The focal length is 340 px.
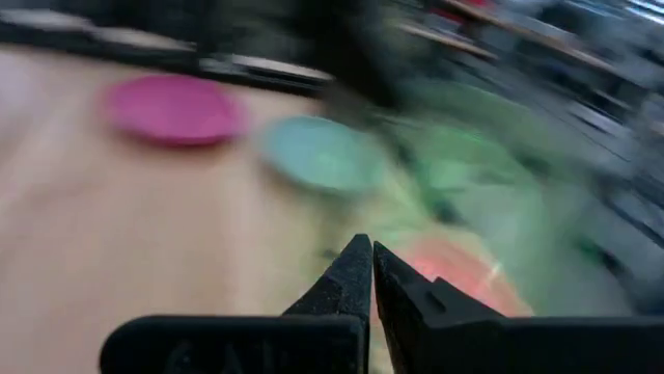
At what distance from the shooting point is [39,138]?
0.397m

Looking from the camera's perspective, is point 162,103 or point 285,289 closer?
point 285,289

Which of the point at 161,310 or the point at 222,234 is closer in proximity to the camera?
the point at 161,310

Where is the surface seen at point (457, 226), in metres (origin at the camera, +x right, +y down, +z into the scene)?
(0.155, 0.047, 0.420)

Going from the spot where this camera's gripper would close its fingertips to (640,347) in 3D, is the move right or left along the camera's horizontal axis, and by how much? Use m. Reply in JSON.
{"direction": "right", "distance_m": 0.022}

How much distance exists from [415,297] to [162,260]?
0.313 meters

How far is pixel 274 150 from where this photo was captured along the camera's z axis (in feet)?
1.649

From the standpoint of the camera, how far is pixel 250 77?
68.0 cm

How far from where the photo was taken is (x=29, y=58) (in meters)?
0.530

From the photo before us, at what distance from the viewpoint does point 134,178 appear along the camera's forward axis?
39.1cm

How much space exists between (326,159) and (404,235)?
204mm

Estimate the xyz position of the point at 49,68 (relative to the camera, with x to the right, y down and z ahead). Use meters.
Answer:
(-0.448, -0.192, 0.524)

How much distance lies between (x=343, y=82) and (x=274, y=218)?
9.55 inches

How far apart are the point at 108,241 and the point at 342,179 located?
11.72 inches

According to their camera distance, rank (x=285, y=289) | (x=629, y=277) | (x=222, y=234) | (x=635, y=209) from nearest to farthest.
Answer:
(x=285, y=289) → (x=222, y=234) → (x=629, y=277) → (x=635, y=209)

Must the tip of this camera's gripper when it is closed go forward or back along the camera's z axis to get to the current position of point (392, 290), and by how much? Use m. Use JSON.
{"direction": "back", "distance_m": 0.032}

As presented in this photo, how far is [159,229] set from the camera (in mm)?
345

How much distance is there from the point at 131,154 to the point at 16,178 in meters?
0.111

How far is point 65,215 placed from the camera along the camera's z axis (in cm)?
32.6

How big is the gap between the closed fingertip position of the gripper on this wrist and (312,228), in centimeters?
30.8

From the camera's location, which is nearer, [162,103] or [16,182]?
[16,182]

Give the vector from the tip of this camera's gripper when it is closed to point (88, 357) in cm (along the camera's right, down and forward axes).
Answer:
(-18.7, 10.3, 13.1)

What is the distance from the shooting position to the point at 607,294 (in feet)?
6.302

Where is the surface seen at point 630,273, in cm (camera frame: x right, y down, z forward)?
(188.9, 53.4, 211.2)

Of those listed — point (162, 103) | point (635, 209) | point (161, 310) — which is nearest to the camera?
point (161, 310)

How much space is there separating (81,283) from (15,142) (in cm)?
22.5

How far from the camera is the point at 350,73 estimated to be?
7.62 inches
